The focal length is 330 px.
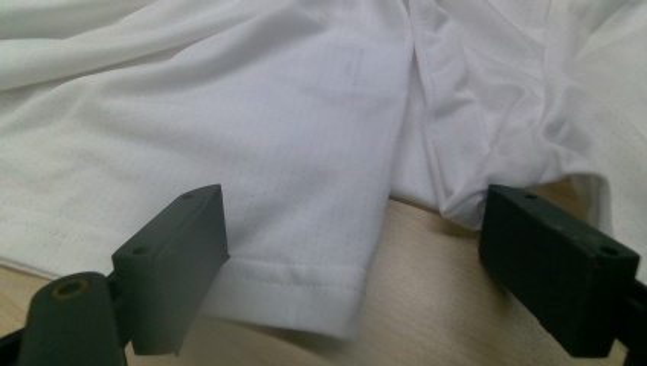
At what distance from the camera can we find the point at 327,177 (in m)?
0.10

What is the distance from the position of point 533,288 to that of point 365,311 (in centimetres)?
4.6

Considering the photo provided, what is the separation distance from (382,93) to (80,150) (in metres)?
0.11

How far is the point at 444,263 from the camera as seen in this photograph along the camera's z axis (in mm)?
102

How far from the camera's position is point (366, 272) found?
90 mm

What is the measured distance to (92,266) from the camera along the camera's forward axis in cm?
9.4

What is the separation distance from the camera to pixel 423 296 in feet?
0.35

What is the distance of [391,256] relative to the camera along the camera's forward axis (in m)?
0.10

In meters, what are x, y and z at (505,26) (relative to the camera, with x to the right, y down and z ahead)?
(0.077, -0.065, 0.138)

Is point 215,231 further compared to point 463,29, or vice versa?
point 463,29

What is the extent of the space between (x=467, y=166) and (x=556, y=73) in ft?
0.19

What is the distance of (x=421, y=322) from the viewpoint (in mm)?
104

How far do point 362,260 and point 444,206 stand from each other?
0.093 feet

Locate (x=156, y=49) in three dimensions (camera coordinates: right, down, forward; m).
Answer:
(-0.069, -0.055, 0.137)

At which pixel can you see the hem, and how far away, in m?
(298,281), 0.089 m

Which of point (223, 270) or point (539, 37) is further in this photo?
point (539, 37)

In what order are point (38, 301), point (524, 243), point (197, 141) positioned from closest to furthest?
point (38, 301) < point (524, 243) < point (197, 141)

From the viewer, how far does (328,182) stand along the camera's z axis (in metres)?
0.10
